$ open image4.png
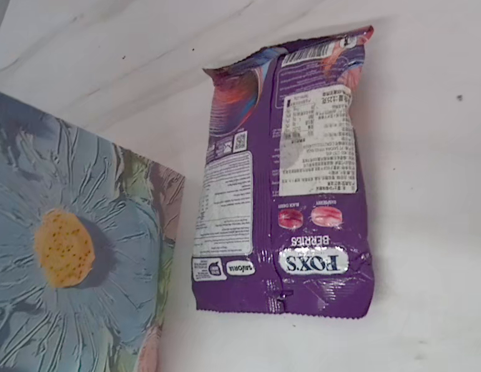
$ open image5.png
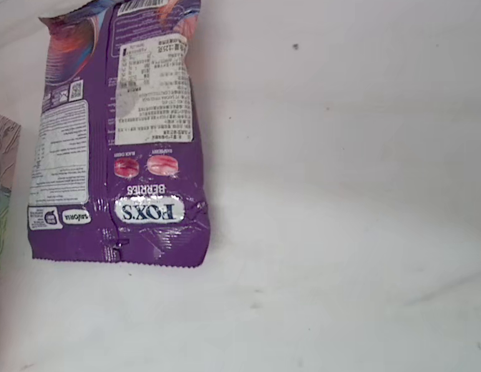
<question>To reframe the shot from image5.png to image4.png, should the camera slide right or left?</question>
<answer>left</answer>
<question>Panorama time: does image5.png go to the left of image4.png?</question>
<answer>no</answer>
